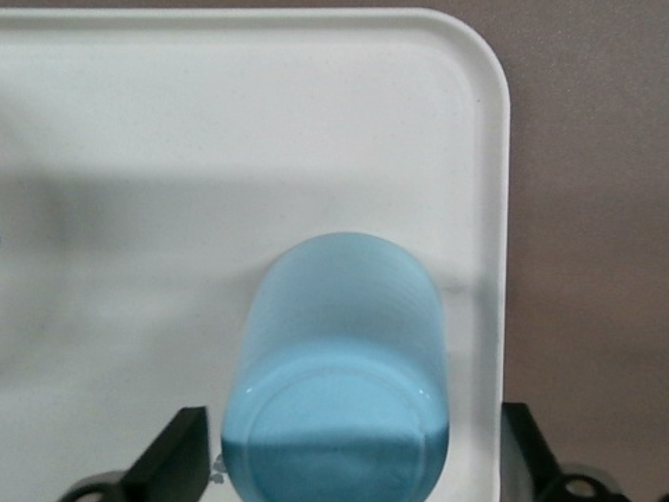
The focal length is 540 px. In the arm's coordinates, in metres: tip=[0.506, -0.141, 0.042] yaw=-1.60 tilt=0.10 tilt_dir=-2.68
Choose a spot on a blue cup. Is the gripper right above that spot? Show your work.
Blue cup: pixel (337, 419)
Where the gripper would land: (356, 419)
Offset right in the image ≈ -0.003 m
Offset up in the image ≈ 0.023 m
Image right, in the arm's axes = (cos(yaw), sin(yaw)) = (cos(-1.60), sin(-1.60)) = (-0.029, -1.000)
Image up, in the arm's axes = (-sin(yaw), cos(yaw)) = (1.000, -0.029)
Move = offset right · image right + offset up · image up = -0.003 · (-0.029, -1.000) + 0.023 · (1.000, -0.029) = (0.023, 0.002) m
Goal = tip + move = (0.506, -0.141) + (0.023, 0.002) = (0.529, -0.139) m
Distance to move = √(0.023² + 0.002²) = 0.023 m
Lined up (within 0.02 m)? 0.023 ≥ 0.02, so no
